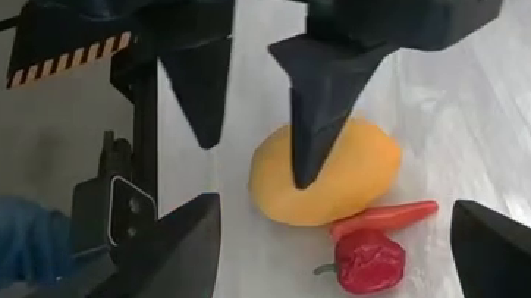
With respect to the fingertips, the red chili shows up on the right side of the frame.
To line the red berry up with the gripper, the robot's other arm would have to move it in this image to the left.
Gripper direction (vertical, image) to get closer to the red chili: down.
